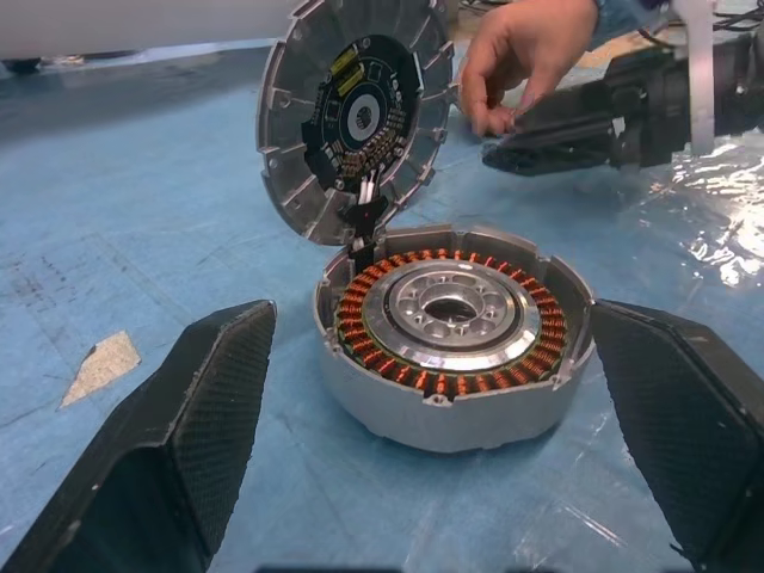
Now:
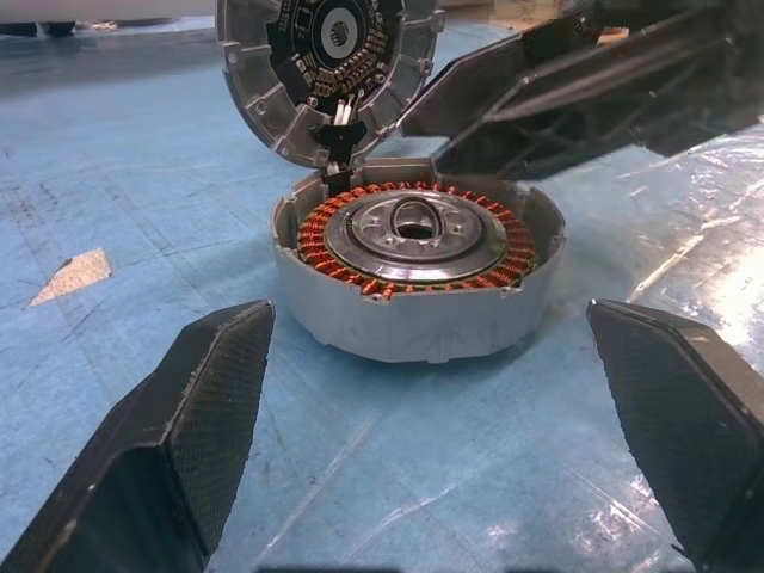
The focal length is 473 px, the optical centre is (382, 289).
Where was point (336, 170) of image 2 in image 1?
[361, 244]
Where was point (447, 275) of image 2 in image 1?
[493, 362]
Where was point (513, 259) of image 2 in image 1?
[550, 336]
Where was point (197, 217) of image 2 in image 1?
[214, 288]
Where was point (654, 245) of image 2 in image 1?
[661, 291]
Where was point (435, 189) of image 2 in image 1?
[457, 256]
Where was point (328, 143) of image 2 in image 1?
[355, 222]
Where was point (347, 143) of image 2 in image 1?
[372, 219]
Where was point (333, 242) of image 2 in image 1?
[375, 329]
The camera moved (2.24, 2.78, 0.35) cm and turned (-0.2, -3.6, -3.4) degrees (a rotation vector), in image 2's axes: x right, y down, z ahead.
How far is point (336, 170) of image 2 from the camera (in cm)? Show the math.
Match in image 1: (361, 244)
Lens distortion: small
Corrected for the turn = (361, 244) rotated by (0.2, 3.6, 3.4) degrees = (393, 242)
Disparity in y = 242 - 170 = 72 px
Pixels from centre = 242 - 289 = -47 px
Depth = (focal length · move down - pixels from centre · move ahead) / disparity = (473 · 2.78 - (-47) · 0.35) / 72 = (1314.94 - (-16.45)) / 72 = 1331.39 / 72 = 18.5 cm
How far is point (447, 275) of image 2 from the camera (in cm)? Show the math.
Match in image 1: (493, 362)
Lens distortion: small
Corrected for the turn = (493, 362) rotated by (0.2, 3.6, 3.4) degrees = (520, 369)
Disparity in y = 369 - 275 = 94 px
Pixels from centre = 369 - 289 = 80 px
Depth = (focal length · move down - pixels from centre · move ahead) / disparity = (473 · 2.78 - 80 · 0.35) / 94 = (1314.94 - 28) / 94 = 1286.94 / 94 = 13.7 cm
